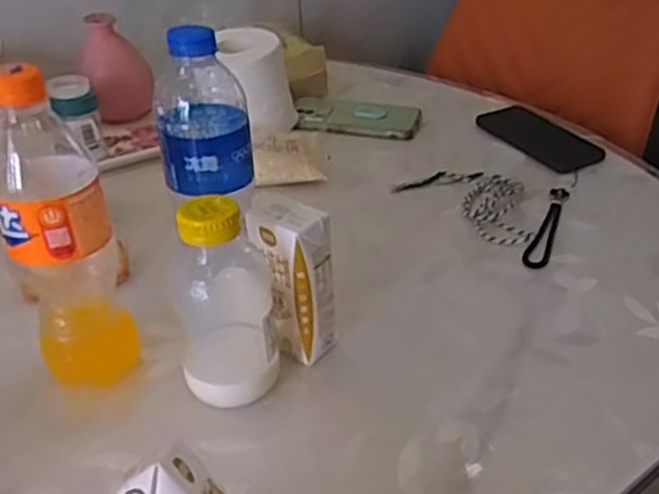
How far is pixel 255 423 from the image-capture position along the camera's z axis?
1.622 feet

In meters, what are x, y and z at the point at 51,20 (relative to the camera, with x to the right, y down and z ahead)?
(-0.320, -0.265, 0.904)

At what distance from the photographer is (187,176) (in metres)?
0.511

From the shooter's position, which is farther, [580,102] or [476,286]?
[580,102]

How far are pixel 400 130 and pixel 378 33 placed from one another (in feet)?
1.215

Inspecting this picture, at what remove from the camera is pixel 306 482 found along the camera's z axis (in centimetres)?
44.9

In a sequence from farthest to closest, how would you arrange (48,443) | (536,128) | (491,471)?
1. (536,128)
2. (48,443)
3. (491,471)

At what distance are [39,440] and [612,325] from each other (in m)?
0.423

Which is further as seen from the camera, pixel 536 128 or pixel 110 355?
pixel 536 128

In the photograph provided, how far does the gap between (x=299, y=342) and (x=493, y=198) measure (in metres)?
0.278

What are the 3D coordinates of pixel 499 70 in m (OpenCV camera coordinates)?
(0.248, -0.258, 1.026)

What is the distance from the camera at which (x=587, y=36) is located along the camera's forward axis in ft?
2.950

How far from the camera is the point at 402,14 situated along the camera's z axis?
1.154 metres

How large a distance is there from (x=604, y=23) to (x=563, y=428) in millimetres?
603

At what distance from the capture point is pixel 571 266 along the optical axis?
62.7cm

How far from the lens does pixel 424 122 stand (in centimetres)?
86.2

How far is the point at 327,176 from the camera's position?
748mm

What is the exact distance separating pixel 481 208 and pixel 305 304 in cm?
26.2

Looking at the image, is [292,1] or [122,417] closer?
[122,417]

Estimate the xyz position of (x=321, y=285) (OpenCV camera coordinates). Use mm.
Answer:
(-5, 27, 508)

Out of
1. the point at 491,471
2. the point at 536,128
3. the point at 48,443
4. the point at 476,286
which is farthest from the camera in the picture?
the point at 536,128

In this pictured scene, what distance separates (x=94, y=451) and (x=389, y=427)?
0.624ft

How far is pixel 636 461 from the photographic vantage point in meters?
0.443
